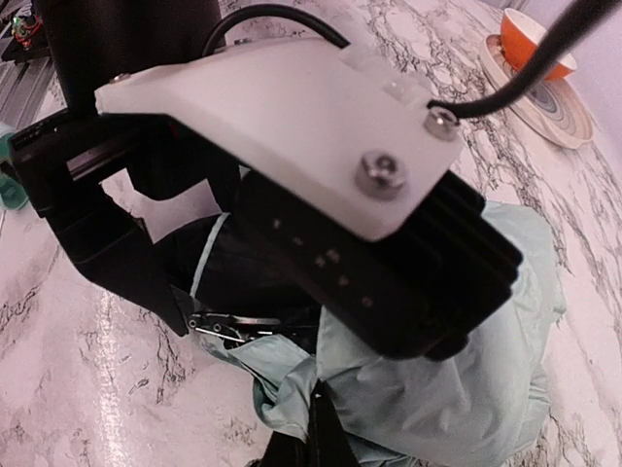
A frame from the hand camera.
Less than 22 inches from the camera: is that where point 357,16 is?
yes
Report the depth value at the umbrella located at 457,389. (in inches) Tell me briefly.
The umbrella located at 457,389 appears at a camera distance of 3.5 inches.
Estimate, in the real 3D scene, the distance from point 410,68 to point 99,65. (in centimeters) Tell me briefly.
The distance of point 410,68 from point 99,65 is about 29.5 centimeters.
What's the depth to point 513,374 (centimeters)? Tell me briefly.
Point 513,374 has a depth from the camera of 9.3 centimeters.
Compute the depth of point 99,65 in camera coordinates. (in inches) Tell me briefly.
Looking through the camera, point 99,65 is about 2.7 inches away.
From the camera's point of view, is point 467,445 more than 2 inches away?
yes
